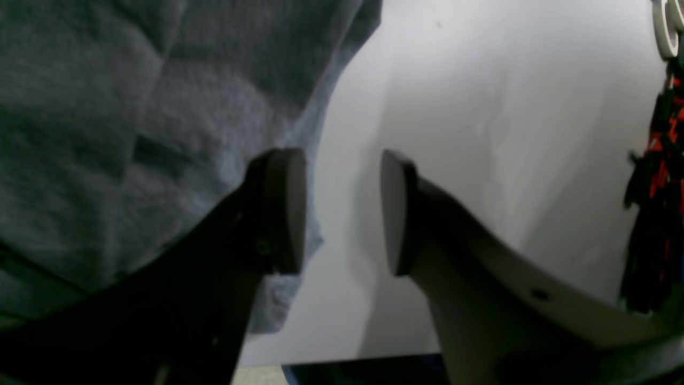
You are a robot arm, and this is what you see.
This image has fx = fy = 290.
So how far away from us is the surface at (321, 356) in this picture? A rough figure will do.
Around 0.22 meters
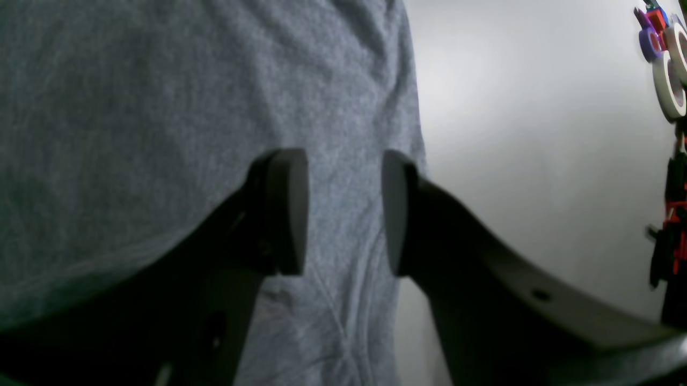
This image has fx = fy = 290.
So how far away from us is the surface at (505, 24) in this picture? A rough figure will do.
Around 0.31 meters
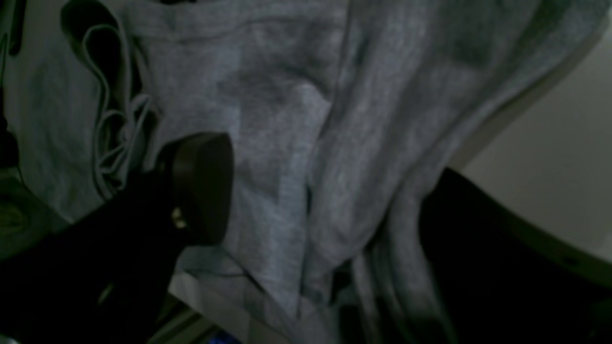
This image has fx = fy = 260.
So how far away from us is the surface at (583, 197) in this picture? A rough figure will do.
Around 0.08 meters
